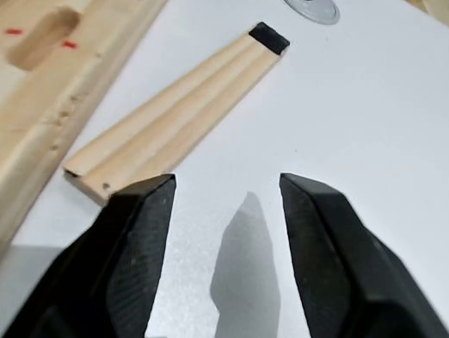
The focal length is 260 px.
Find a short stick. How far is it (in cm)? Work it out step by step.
Location: (184, 114)
Edges: (165, 89), (200, 139)
Size in the image = sqrt((200 - 165)^2 + (139 - 89)^2) = 61 px
Physical size: about 3.0 cm
Distance from the camera = focal length * physical size / size in the image = 260 * 3.0 / 61 = 12.8 cm
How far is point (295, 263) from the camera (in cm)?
9.1
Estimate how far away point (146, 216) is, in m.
0.076
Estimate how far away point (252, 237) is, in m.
0.108
